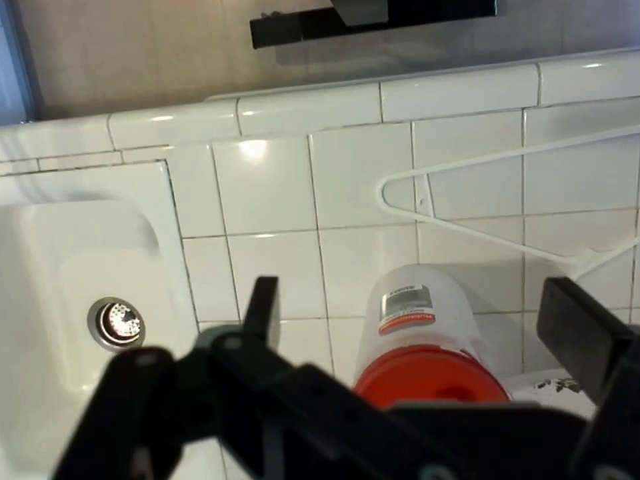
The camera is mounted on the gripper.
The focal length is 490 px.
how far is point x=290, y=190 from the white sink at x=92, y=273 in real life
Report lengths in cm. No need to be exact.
50 cm.
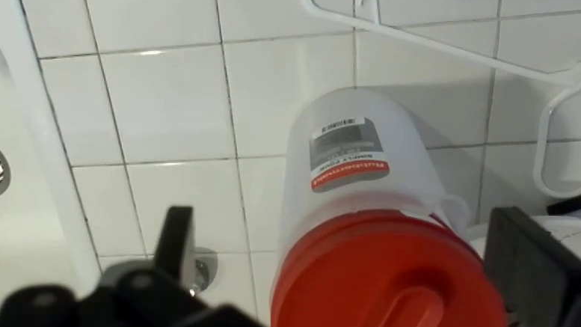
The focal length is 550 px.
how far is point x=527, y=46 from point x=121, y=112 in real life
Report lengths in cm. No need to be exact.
35 cm.
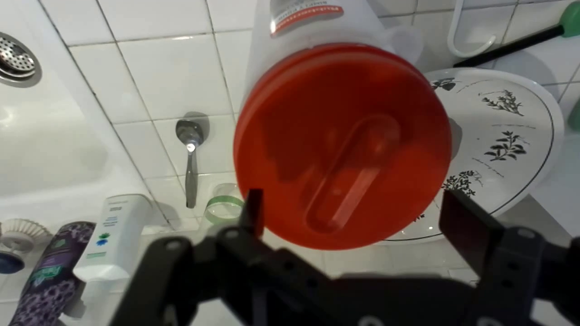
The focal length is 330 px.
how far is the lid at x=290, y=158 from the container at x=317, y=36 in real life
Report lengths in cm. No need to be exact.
7 cm.
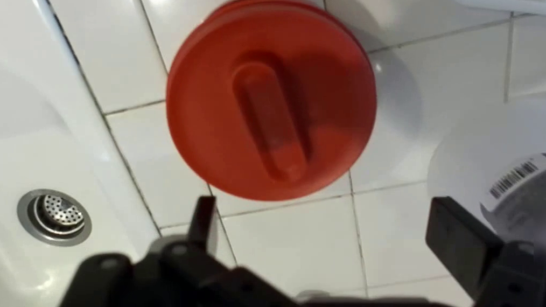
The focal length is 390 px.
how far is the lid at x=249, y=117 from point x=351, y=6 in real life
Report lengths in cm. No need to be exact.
10 cm.
